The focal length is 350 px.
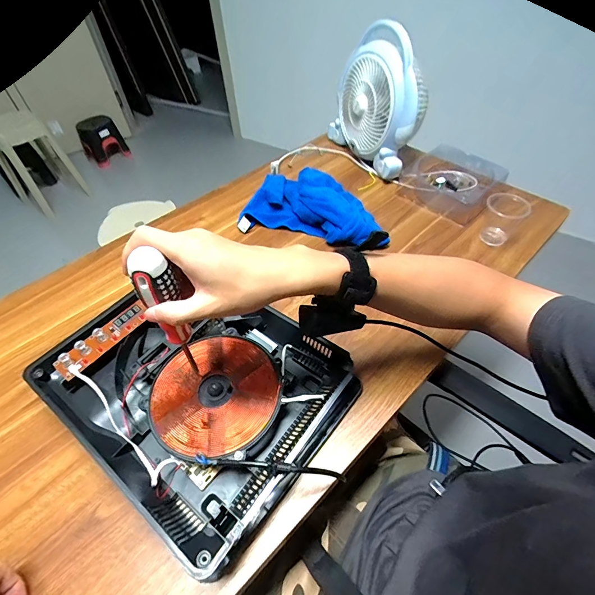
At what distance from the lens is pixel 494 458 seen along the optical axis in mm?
579

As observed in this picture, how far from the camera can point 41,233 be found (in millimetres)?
1978

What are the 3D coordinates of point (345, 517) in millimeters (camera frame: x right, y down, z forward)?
(68, 313, 491)

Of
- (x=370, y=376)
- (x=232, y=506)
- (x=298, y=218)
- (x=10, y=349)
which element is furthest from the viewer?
(x=298, y=218)

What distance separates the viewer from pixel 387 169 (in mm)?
792

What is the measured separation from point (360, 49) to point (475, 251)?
541 millimetres

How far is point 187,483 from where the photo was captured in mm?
383

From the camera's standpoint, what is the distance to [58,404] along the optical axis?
421 millimetres

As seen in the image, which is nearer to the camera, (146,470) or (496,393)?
(146,470)

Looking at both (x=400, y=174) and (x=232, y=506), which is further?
(x=400, y=174)

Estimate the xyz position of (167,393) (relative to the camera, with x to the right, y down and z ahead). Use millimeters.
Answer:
(-157, 116, 418)

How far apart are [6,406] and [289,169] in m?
0.712

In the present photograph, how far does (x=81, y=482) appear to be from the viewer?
41.0 centimetres

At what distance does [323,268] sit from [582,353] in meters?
0.223

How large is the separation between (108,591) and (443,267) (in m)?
0.468

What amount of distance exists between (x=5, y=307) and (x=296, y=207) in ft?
1.801

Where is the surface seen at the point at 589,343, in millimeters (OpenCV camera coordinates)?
(238, 37, 282)

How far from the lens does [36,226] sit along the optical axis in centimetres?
201.3

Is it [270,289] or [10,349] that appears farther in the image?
[10,349]

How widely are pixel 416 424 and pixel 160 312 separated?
62.4 centimetres

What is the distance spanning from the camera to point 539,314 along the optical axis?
319 mm

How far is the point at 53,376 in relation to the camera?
0.459m

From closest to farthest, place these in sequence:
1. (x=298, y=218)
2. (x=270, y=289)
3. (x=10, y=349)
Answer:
1. (x=270, y=289)
2. (x=10, y=349)
3. (x=298, y=218)
